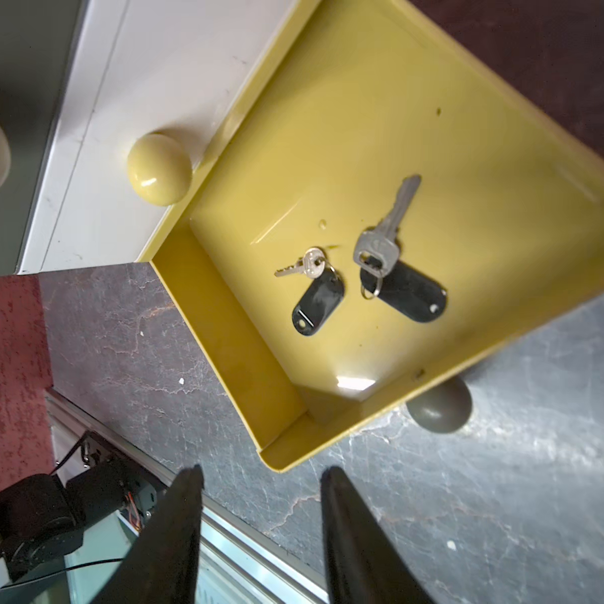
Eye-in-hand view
Q1. What is the Euclidean distance from the gripper fingertips to the shallow yellow plastic drawer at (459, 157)? (Unit: cm)
A1. 16.6 cm

Q2. Side offset from my fingertips to the round olive-grey knob? (Unit: cm)
A2. right by 8.3 cm

Q3. What depth would a depth sensor at the camera report for the round olive-grey knob? (Unit: cm)
A3. 15.5 cm

Q4. Quick one: gripper-relative move to the smaller silver key at (314, 264), all three components? (Unit: cm)
A4. right by 3.7 cm, up by 0.5 cm, forward by 14.7 cm

Q5. If the gripper moves 8 cm in the direction it points, is it still short of the longer silver key at (380, 246), or not? Answer yes or no.
A5. yes

Q6. State the lateral offset of the longer silver key at (380, 246) with respect to the gripper tips. (Unit: cm)
A6. right by 7.0 cm

